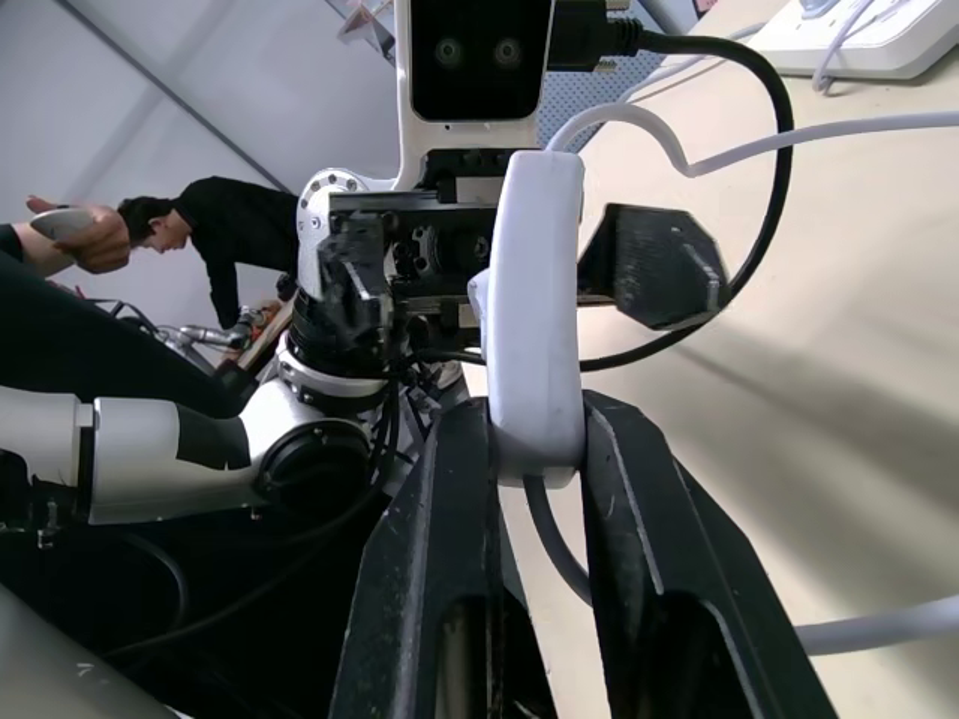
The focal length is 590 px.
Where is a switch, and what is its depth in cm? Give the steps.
Location: (537, 300)
Opposite edges: (487, 313), (576, 313)
Size in pixels = 576 - 487 = 89 px
True size: about 1.4 cm
Depth = focal length * true size / size in pixels = 590 * 1.4 / 89 = 9.3 cm
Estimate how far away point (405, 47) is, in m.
0.162
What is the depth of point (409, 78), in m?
0.168
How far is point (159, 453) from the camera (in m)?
0.321
